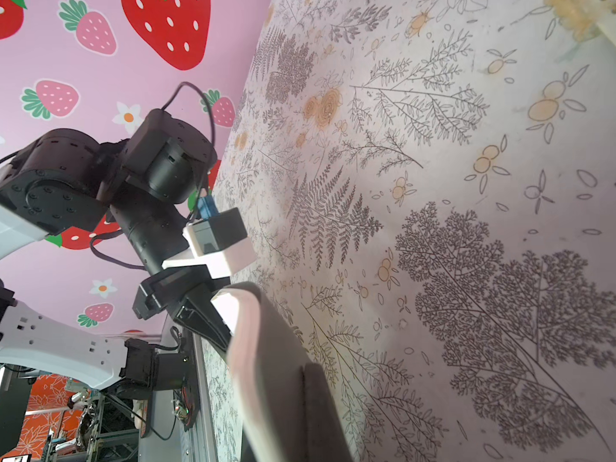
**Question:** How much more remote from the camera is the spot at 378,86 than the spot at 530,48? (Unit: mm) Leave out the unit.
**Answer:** 99

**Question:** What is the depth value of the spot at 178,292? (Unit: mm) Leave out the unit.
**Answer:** 248

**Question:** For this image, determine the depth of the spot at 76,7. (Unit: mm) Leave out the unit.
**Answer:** 493

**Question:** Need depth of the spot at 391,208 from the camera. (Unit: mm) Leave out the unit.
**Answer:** 232

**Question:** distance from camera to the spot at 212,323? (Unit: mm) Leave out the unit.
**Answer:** 263

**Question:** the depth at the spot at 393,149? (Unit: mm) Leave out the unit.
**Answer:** 239

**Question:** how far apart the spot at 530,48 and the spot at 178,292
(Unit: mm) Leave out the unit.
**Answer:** 294

